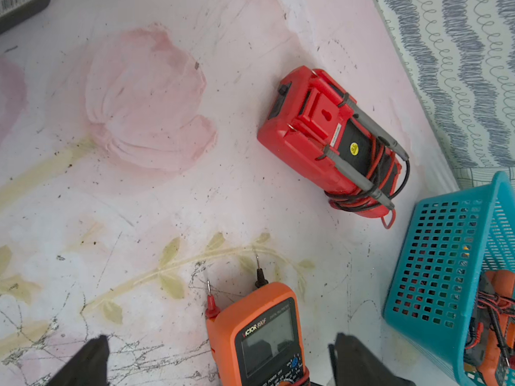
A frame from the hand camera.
Query: Which one's closer to my fingers, the teal basket at pixel (x=467, y=236) or the orange multimeter at pixel (x=255, y=334)?
[A] the orange multimeter [B] the teal basket
Result: [A] the orange multimeter
